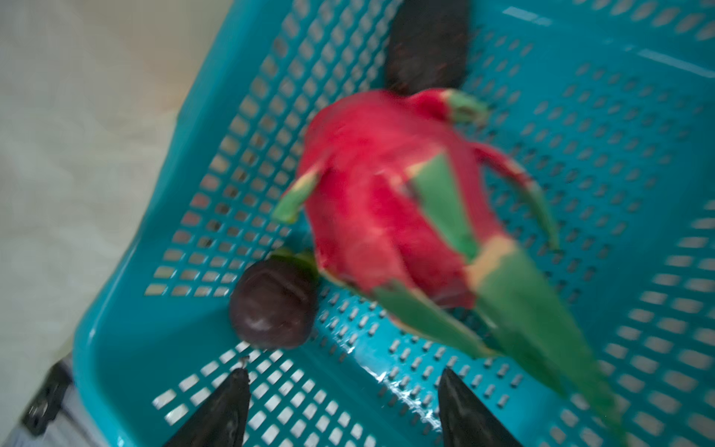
How far across, left or right, is the teal perforated basket seen at [594, 75] from the jaws? Tell me briefly.
Answer:
Close to 15.1 cm right.
In the wrist camera image, what side-to-side and up-down translation aligns the tool tip with the dragon fruit seen at [413, 241]? Tell me briefly.
Answer:
2.4 cm right and 4.3 cm up, roughly.
What is the remaining forward travel for the fingers to reach the dragon fruit seen at [413, 241]? Tell me briefly.
Answer:
2.1 cm in the pointing direction.
Estimate how much forward motion is left before the fingertips come level with the dark oval fruit seen at [274, 297]. Tell me briefly.
Answer:
6.0 cm in the pointing direction.
